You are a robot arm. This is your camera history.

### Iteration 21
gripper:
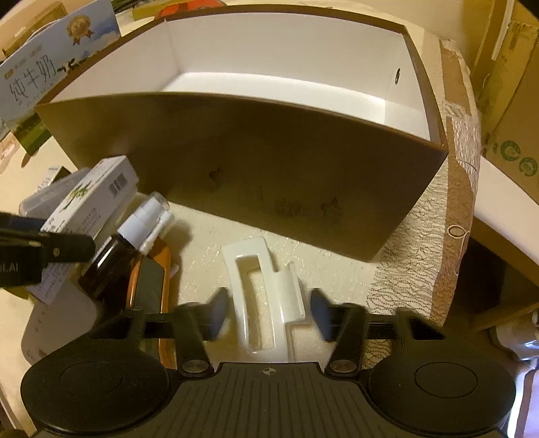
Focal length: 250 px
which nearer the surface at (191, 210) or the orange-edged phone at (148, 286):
the orange-edged phone at (148, 286)
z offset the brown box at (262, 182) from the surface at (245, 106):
5 centimeters
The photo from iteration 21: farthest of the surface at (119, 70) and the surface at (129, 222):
the surface at (119, 70)

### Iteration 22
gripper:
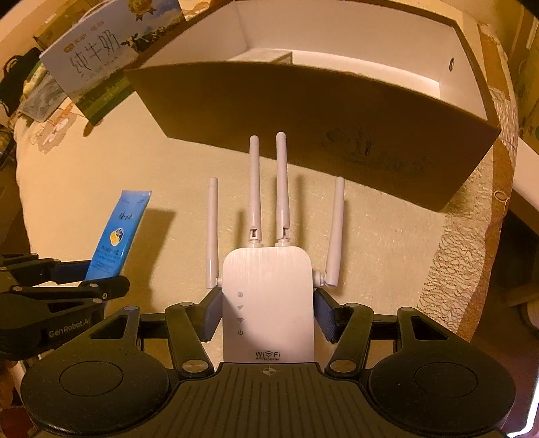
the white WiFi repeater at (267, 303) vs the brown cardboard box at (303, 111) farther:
the brown cardboard box
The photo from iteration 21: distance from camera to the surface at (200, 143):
13 centimeters
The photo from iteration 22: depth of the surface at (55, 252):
27 centimeters
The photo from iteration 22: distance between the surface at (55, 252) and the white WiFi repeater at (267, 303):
35 centimeters
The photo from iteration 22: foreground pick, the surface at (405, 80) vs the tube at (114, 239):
the tube at (114, 239)
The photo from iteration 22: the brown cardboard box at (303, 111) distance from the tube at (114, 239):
20 centimeters
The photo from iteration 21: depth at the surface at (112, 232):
17 centimeters
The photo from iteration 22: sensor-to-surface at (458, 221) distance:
19 centimeters
